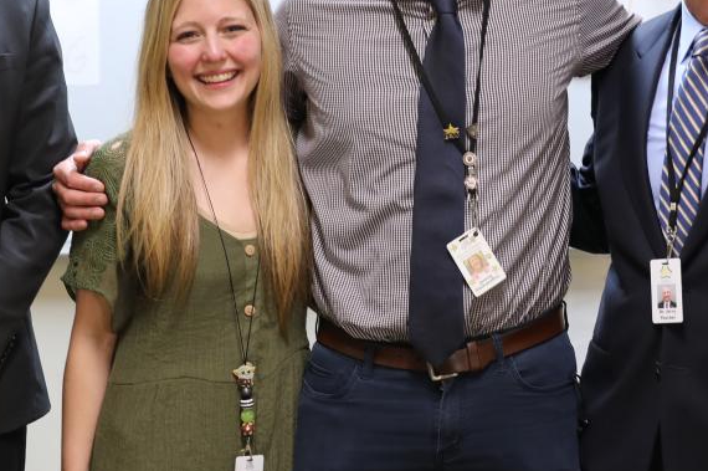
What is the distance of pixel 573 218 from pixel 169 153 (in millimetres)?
709

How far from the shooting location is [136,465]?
1.91 meters

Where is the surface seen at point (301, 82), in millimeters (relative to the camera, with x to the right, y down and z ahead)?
(-87, -251, 2064)

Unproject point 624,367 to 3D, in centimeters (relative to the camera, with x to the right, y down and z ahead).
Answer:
(41, 20, 193)

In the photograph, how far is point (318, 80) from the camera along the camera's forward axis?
2.00m

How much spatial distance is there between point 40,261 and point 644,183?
0.95 meters

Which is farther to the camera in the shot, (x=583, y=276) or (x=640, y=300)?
(x=583, y=276)

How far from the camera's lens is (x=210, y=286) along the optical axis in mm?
1920

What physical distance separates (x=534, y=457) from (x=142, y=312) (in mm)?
635

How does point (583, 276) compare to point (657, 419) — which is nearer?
point (657, 419)

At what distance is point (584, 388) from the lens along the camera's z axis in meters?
2.04

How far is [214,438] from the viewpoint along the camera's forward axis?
6.30ft

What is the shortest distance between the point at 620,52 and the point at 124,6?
1.43m

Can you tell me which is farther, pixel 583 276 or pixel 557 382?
pixel 583 276

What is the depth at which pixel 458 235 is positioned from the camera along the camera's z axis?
1.88 m

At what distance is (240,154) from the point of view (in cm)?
202

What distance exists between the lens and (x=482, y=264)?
1.88 m

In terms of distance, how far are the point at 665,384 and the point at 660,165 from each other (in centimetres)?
33

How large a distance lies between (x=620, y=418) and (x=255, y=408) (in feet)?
1.81

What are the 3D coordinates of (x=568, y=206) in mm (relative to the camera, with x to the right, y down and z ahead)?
(344, -46, 2026)

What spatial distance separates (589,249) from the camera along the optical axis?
87.4 inches
